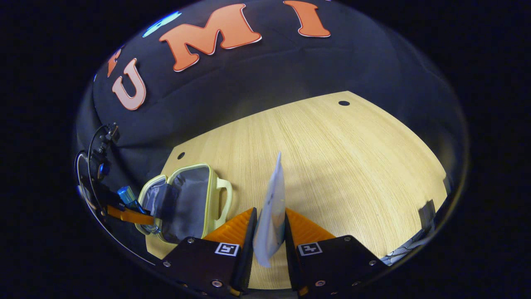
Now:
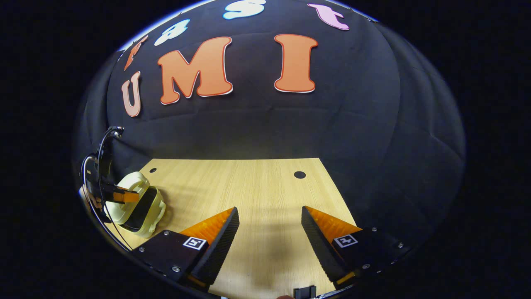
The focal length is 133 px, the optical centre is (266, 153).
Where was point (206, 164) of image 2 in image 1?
[247, 121]
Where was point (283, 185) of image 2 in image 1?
[338, 112]
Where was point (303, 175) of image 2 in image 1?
[347, 103]
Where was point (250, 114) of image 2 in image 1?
[284, 57]
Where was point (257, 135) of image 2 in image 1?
[294, 75]
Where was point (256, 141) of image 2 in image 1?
[293, 81]
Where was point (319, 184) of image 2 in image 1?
[365, 107]
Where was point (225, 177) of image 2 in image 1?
[277, 122]
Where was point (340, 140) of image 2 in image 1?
[359, 72]
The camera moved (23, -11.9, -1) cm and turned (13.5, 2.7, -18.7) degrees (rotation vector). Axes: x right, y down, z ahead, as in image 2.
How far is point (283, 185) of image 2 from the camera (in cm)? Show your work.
Same point in image 1: (338, 112)
Lens distortion: too large to triangulate
Depth by eye ≈ 52.9 cm
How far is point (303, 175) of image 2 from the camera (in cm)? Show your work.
Same point in image 1: (347, 103)
Lens distortion: too large to triangulate
Depth by eye ≈ 57.2 cm
